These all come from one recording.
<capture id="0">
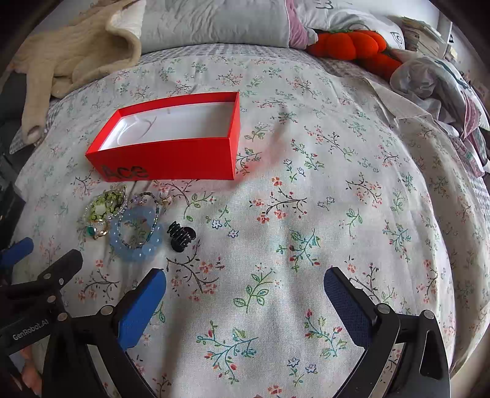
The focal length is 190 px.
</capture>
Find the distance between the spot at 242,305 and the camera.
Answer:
I'd say 13.4 centimetres.
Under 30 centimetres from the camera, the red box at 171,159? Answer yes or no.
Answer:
Yes
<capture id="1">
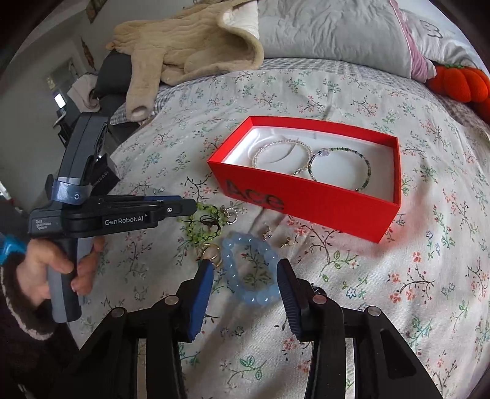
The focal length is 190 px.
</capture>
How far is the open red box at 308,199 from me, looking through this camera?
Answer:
It's 14.9 centimetres away.
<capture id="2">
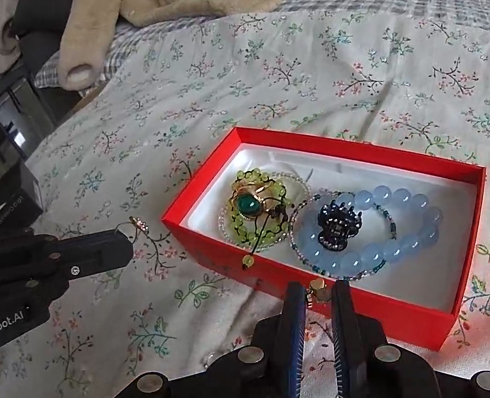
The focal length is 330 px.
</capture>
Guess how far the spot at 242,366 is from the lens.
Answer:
7.1 centimetres.
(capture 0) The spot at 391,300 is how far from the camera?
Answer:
I'd say 13.5 centimetres.
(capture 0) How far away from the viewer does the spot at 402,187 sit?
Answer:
Roughly 20.2 centimetres.
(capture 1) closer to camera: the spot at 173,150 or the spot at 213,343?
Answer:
The spot at 213,343 is closer.
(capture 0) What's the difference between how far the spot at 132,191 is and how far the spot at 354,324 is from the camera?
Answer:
About 12.9 centimetres further away.
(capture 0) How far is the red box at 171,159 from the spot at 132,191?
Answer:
Around 7.3 centimetres, point to point.
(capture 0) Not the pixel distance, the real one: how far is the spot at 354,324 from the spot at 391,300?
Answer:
Close to 12.5 centimetres.
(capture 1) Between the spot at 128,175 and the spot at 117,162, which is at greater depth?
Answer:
The spot at 117,162 lies farther out.
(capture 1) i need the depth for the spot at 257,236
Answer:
Estimated at 18.5 centimetres.
